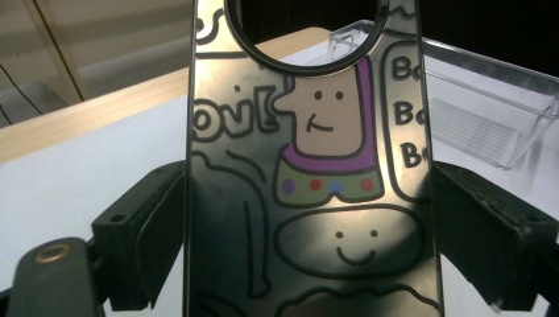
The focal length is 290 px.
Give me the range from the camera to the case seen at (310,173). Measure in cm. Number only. 7.9
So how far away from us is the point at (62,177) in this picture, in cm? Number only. 26.2
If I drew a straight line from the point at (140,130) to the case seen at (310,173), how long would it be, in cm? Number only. 29.0
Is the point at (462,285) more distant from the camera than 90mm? Yes
